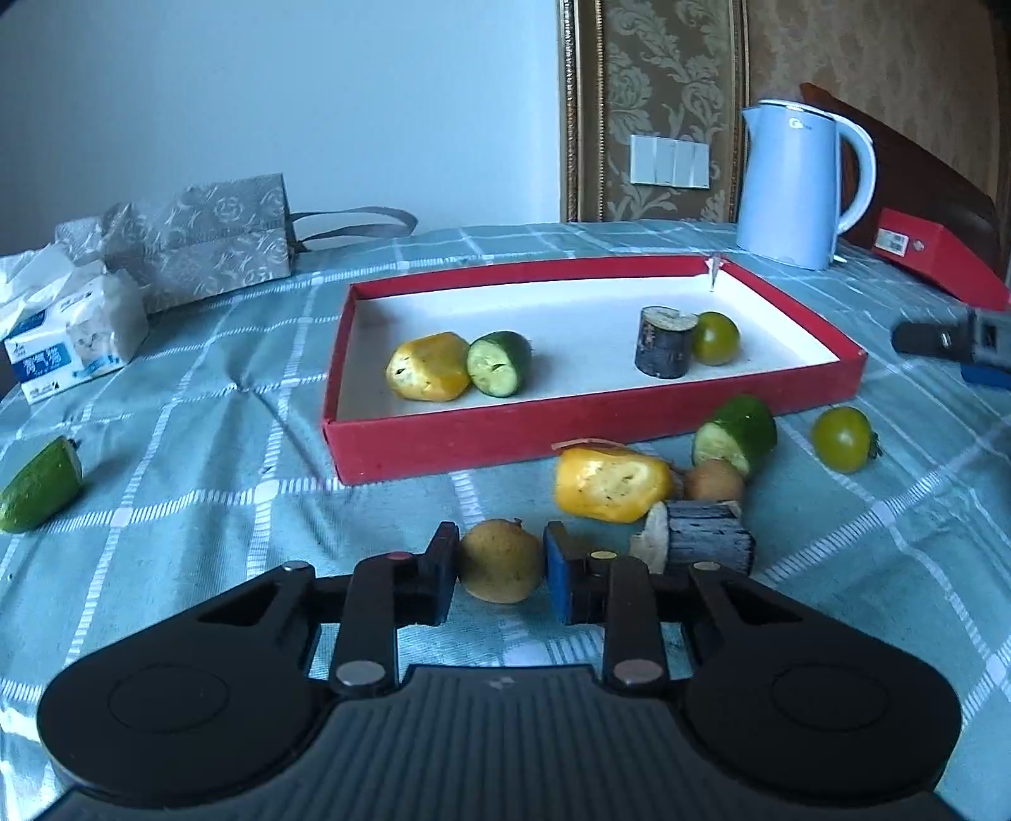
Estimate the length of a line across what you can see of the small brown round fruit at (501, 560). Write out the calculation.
Actual span ≈ 2.5 cm
Endpoints: (498, 603), (505, 519)
Apparent span = √((505 − 498)² + (603 − 519)²) = 84 px
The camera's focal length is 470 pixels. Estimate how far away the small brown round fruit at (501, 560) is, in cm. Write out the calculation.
Depth = focal length × actual span ÷ apparent span = 470 × 2.5 ÷ 84 = 14.0 cm
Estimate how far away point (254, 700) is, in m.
0.049
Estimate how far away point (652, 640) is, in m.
0.068
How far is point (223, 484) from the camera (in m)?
0.200
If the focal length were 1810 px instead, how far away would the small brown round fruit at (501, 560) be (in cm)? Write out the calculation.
Depth = focal length × actual span ÷ apparent span = 1810 × 2.5 ÷ 84 = 53.9 cm
